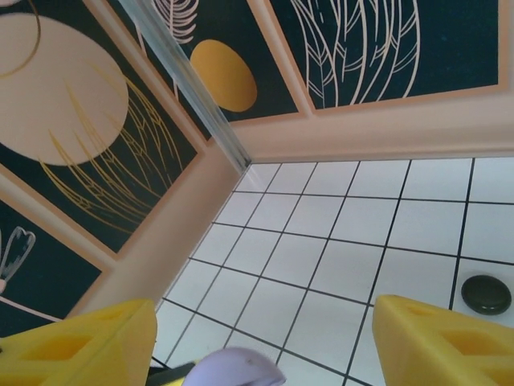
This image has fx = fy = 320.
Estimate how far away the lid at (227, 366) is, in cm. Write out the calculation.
True size ≈ 3.3 cm
Endpoints: (194, 366), (276, 366)
Size in the image = 276 - 194 = 82 px
Distance from the camera = focal length * true size / size in the image = 320 * 3.3 / 82 = 12.9 cm
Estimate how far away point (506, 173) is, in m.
0.487
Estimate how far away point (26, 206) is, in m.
0.534
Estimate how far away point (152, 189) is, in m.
0.714
